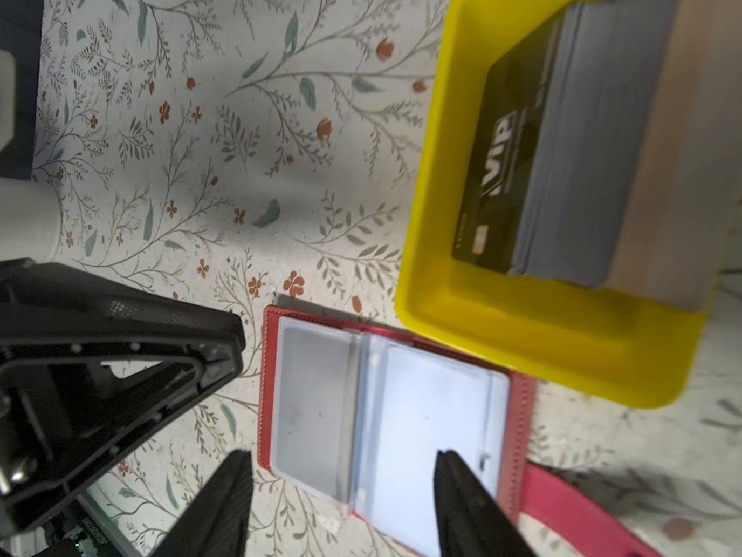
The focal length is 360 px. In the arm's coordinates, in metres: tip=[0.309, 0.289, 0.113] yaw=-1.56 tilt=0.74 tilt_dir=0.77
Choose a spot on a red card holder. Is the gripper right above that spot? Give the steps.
Red card holder: pixel (526, 395)
Spot straight below the gripper: (451, 390)
Offset right in the image ≈ 0.031 m
Offset up in the image ≈ 0.001 m
Image right, in the arm's axes = (cos(yaw), sin(yaw)) = (cos(-1.56), sin(-1.56)) = (0.011, -1.000)
Image up, in the arm's axes = (-sin(yaw), cos(yaw)) = (1.000, 0.011)
Move = offset right × image right + offset up × image up = 0.031 × (0.011, -1.000) + 0.001 × (1.000, 0.011) = (0.001, -0.031) m
New position = tip + move = (0.309, 0.289) + (0.001, -0.031) = (0.310, 0.258) m
Length of the move = √(0.001² + (-0.031)²) = 0.031 m
Lined up (within 0.02 m)? 0.031 ≥ 0.02, so no
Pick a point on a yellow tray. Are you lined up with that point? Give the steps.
Yellow tray: pixel (608, 344)
Spot straight below the gripper: (451, 390)
Offset right in the image ≈ 0.061 m
Offset up in the image ≈ 0.025 m
Image right, in the arm's axes = (cos(yaw), sin(yaw)) = (cos(-1.56), sin(-1.56)) = (0.011, -1.000)
Image up, in the arm's axes = (-sin(yaw), cos(yaw)) = (1.000, 0.011)
Move = offset right × image right + offset up × image up = 0.061 × (0.011, -1.000) + 0.025 × (1.000, 0.011) = (0.026, -0.061) m
New position = tip + move = (0.309, 0.289) + (0.026, -0.061) = (0.335, 0.228) m
Length of the move = √(0.026² + (-0.061)²) = 0.066 m
Lined up (within 0.02 m)? 0.066 ≥ 0.02, so no
